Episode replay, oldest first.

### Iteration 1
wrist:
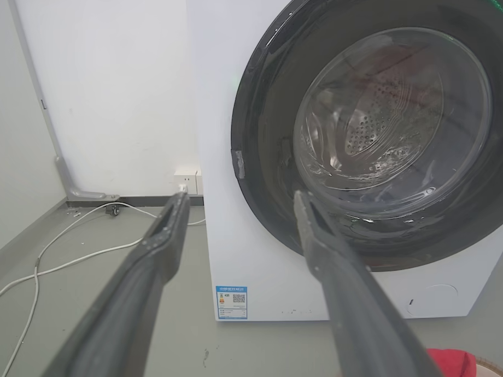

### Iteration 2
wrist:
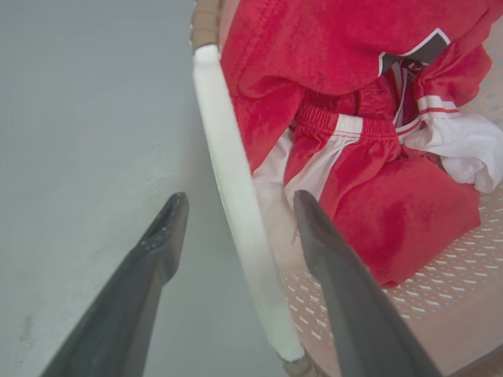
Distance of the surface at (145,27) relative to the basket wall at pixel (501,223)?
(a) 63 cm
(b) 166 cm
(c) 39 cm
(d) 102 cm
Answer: c
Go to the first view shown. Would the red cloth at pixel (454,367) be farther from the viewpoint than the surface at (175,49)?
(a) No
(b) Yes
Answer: a
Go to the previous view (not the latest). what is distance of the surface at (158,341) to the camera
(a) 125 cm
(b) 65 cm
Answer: b
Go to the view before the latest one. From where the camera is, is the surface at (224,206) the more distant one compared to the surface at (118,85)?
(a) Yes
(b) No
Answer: b
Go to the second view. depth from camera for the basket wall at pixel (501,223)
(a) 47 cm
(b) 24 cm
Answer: b
